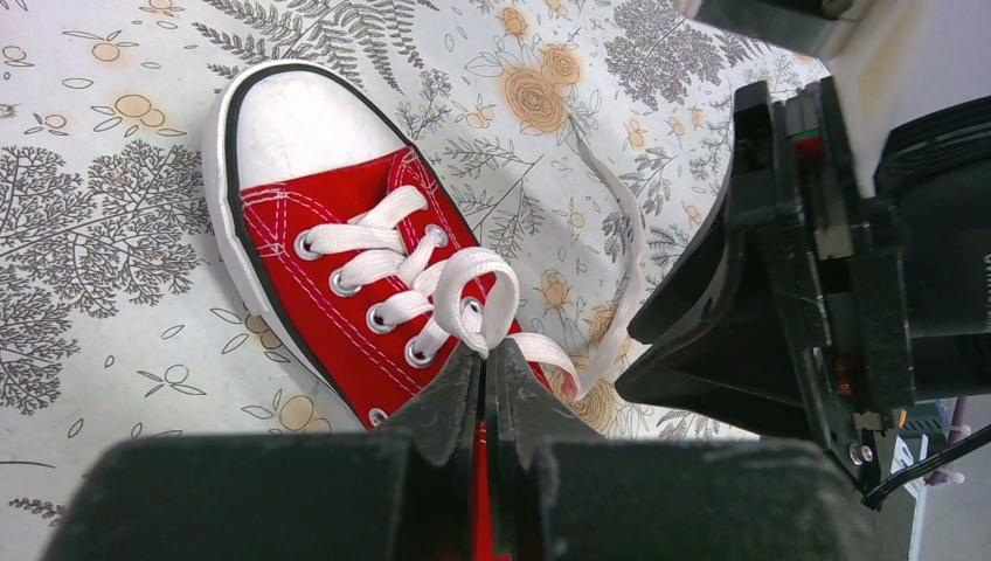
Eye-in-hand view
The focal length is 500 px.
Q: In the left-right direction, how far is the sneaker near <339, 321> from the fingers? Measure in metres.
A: left 0.046 metres
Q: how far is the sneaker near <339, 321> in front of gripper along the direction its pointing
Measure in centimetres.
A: 0.8 centimetres
